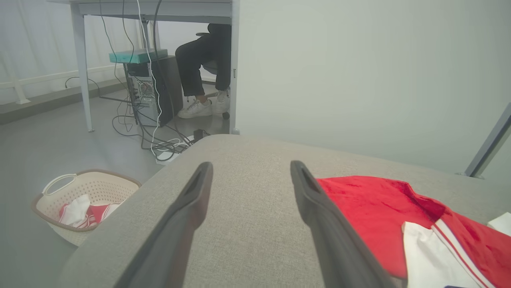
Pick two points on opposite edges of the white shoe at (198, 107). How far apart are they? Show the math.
True span ≈ 28.1 cm
Opposite edges: (179, 110), (211, 106)
Apparent span = √((211 - 179)² + (110 - 106)²) = 32 px
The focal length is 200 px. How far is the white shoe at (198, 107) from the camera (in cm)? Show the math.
Depth = focal length · true span / apparent span = 200 · 28.1 / 32 = 175.6 cm
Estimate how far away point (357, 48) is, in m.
0.657
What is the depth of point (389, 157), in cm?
79.2
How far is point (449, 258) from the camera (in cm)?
24.5
